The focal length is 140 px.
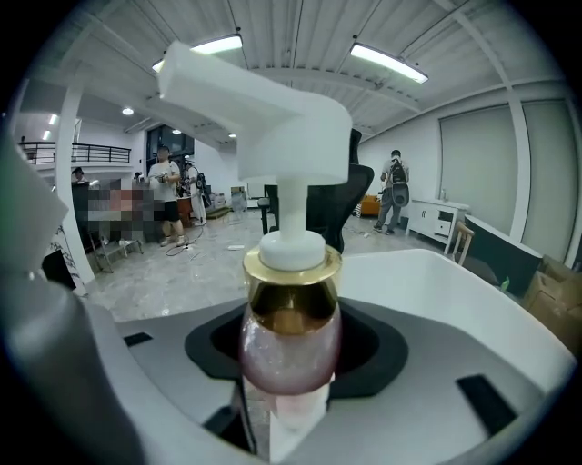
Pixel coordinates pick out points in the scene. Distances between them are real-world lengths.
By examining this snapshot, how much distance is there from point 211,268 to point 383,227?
3.470m

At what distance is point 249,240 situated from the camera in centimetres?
222.0

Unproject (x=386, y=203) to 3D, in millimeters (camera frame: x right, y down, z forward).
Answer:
(1959, -590, 2538)

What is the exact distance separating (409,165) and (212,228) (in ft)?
16.221

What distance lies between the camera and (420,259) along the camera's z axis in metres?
0.435

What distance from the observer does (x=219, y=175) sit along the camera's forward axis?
4.843 meters

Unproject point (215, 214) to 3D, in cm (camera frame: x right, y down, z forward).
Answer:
(-239.0, -52.4, 385.3)

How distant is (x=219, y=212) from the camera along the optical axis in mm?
4197

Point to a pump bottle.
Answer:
[289,336]

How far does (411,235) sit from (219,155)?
21.352 ft

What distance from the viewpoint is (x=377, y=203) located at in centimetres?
371.0

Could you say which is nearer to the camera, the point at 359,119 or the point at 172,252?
the point at 172,252

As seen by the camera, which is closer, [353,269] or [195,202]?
[353,269]

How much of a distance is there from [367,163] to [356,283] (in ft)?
16.851

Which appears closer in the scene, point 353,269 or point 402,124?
point 353,269

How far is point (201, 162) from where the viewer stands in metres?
4.515

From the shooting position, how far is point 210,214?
3790 mm

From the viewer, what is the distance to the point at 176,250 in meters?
1.748
